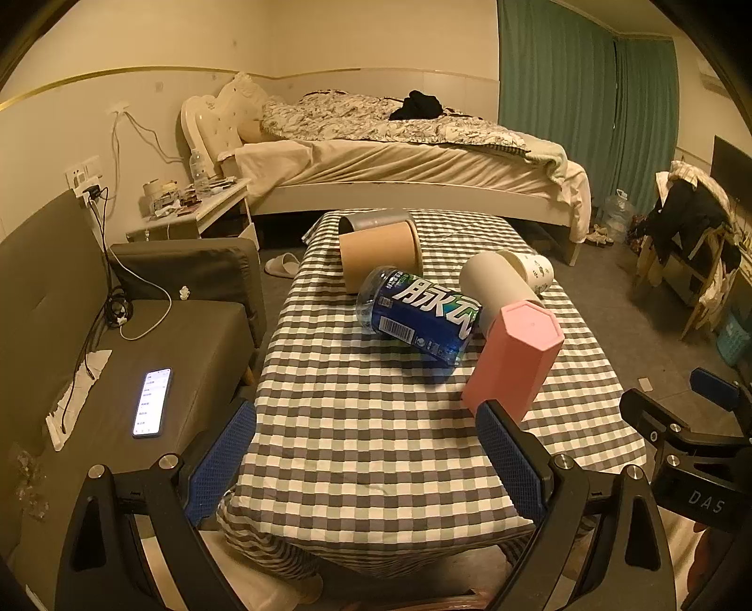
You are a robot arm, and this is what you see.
From the camera's view, does the blue-labelled bottle sit to the right or to the left of the phone?
=> right
Moving the blue-labelled bottle so it sits at the phone: farther from the camera, or closer to the camera?
=> farther
For the phone to end up at the pink hexagonal cup at x=526, y=338, does it shift right or left?
=> right
Direction check: does moving the beige cup at x=536, y=270 to the phone mean going left or right in the image?
=> left
Is the 10 cm opening of the gripper wide enough for the blue-labelled bottle?
=> Yes
Assuming the phone stays put, should the beige cup at x=536, y=270 be carried down or up in the picture to reach it?
=> down
